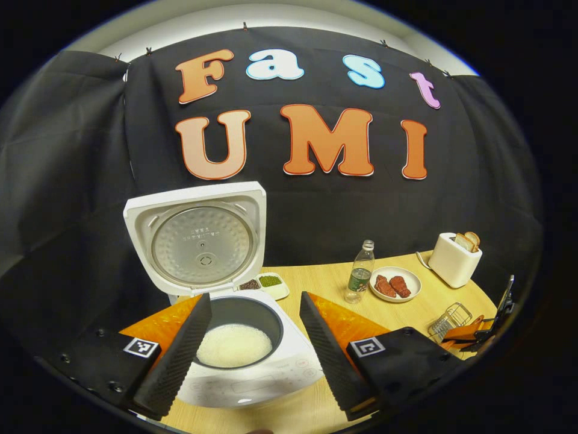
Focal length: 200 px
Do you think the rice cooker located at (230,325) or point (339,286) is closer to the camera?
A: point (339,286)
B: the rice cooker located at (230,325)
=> B: the rice cooker located at (230,325)
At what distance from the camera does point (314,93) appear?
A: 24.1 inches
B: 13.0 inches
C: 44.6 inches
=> A: 24.1 inches
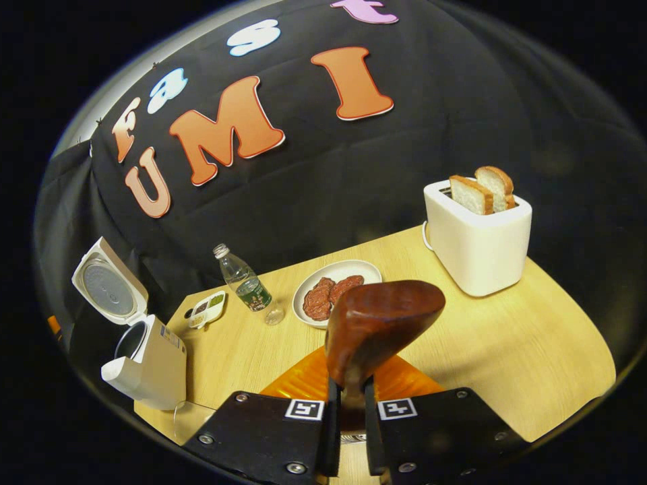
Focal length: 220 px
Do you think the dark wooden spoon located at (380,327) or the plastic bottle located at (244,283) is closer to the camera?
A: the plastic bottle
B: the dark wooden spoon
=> B: the dark wooden spoon
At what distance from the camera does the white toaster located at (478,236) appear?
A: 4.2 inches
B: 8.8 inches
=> B: 8.8 inches
